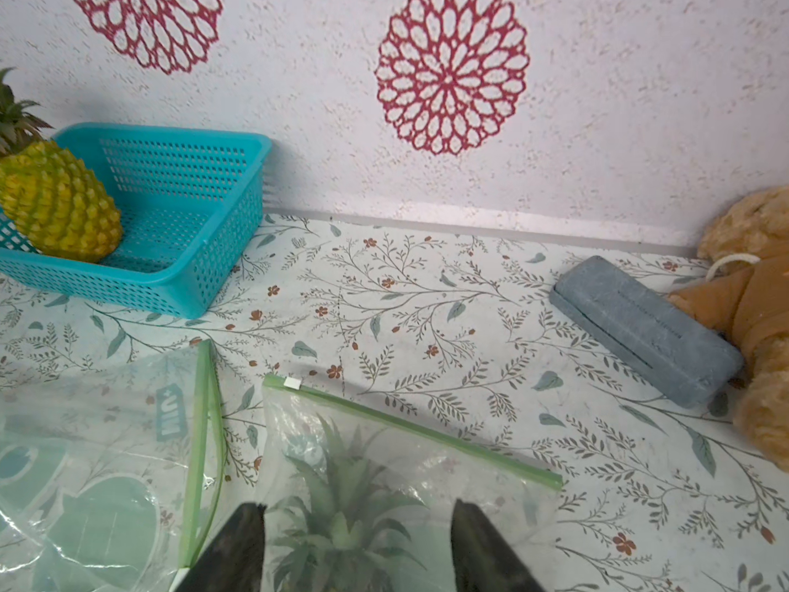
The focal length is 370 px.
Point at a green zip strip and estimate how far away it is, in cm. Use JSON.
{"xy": [529, 472], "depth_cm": 32.0}
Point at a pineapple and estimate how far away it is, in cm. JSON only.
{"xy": [51, 196], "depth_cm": 45.2}
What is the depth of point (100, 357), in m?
0.441
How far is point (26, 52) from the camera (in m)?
0.525
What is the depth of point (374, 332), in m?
0.429
